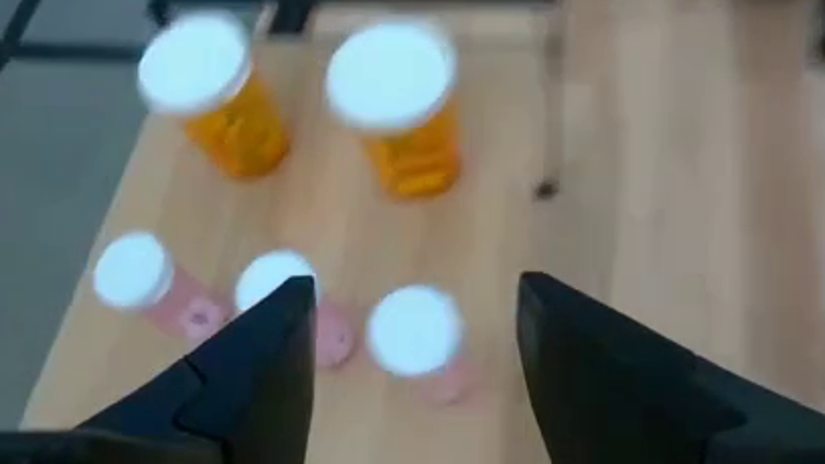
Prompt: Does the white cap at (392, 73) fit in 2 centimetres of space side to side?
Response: no

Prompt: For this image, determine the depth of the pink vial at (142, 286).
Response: approx. 22.1 centimetres

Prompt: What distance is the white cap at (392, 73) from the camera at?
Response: approx. 23.1 centimetres

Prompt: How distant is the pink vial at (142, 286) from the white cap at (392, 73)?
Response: approx. 11.2 centimetres

